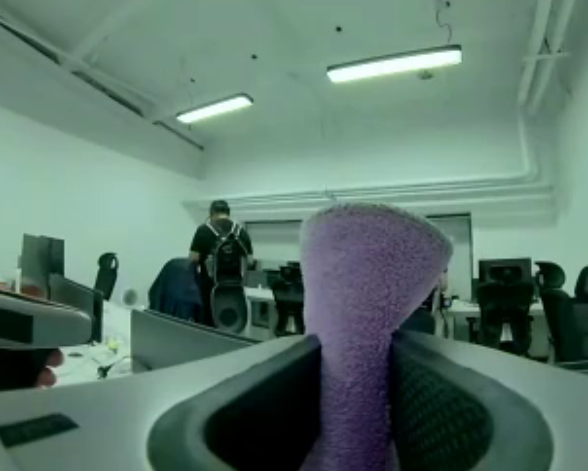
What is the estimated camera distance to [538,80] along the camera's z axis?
1.851 meters

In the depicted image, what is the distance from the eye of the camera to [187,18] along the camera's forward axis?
2.495 m

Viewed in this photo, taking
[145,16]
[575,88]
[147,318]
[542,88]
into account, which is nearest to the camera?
[147,318]

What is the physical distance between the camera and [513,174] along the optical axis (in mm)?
2336

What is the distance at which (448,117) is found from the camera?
3016 millimetres

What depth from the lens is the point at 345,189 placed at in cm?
340.8

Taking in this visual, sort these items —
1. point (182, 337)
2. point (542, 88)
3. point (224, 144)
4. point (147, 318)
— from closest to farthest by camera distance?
point (182, 337), point (147, 318), point (542, 88), point (224, 144)

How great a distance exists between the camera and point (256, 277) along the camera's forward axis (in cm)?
470.2

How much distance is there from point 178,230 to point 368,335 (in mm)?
5112

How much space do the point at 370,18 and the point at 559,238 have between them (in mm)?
3149

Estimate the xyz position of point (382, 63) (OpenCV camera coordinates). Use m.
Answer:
(0.687, -1.407, 2.050)

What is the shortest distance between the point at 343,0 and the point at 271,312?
3719 mm

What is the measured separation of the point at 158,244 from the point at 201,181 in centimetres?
141.0

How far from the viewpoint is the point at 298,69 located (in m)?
3.058

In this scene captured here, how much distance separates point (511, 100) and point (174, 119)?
495.3cm

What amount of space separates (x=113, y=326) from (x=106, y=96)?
141.75 inches

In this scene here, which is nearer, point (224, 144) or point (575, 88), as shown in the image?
point (575, 88)

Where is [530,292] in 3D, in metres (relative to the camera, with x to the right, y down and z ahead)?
(1.963, 0.572, 2.002)

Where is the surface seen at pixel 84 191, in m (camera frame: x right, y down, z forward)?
(-2.741, -0.473, 3.546)

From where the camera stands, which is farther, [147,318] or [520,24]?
[520,24]

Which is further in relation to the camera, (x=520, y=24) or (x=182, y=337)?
(x=520, y=24)

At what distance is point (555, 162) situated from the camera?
2368 mm

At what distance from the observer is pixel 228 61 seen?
10.249 ft
